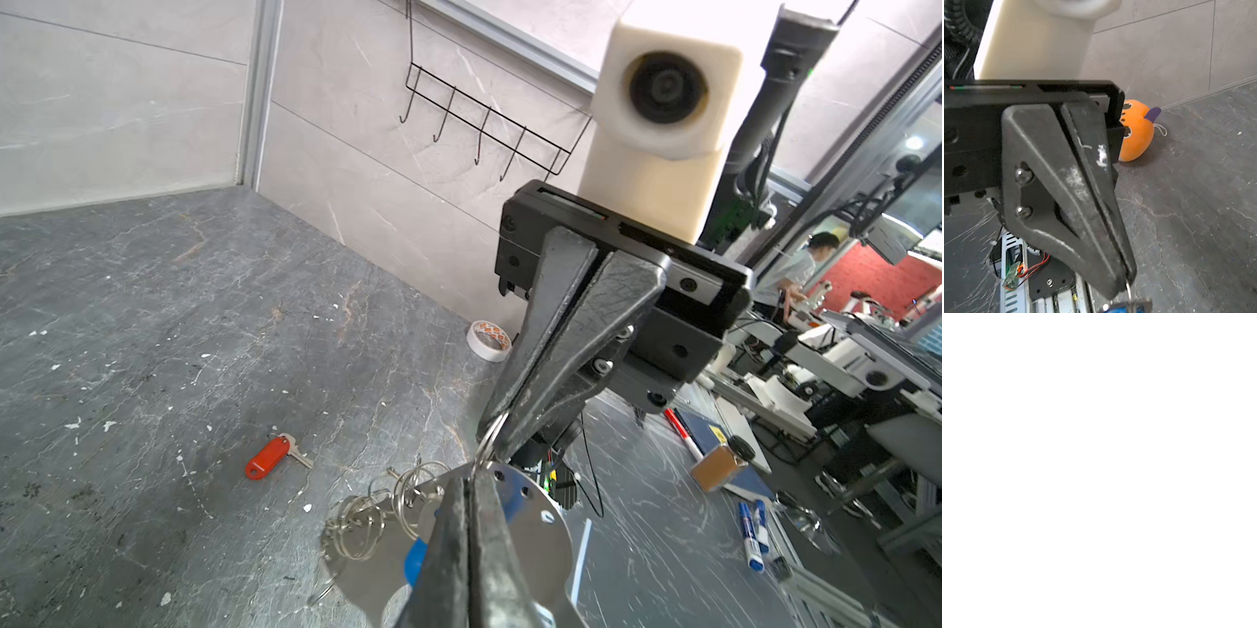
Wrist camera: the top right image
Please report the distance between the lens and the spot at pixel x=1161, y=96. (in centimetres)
77.5 centimetres
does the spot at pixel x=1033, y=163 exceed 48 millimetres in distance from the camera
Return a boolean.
true
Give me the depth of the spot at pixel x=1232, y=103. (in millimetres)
655 millimetres
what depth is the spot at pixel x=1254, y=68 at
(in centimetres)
78.2 centimetres
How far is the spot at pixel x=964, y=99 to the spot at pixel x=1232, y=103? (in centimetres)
65.6 centimetres
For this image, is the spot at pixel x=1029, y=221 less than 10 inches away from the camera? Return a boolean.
true
